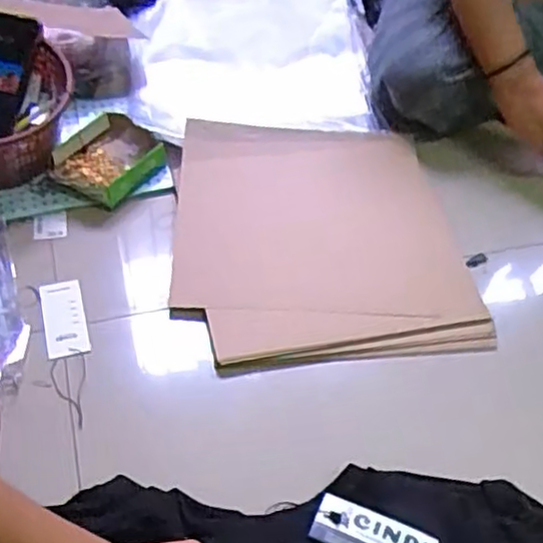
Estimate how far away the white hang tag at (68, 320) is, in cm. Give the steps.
Endpoints: (58, 283), (71, 356)
Physical size: about 7.3 cm
Size in pixels = sqrt((71 - 58)^2 + (356 - 283)^2) = 74 px
Focal length: about 680 px
Distance from the camera = focal length * physical size / size in pixels = 680 * 7.3 / 74 = 67.1 cm
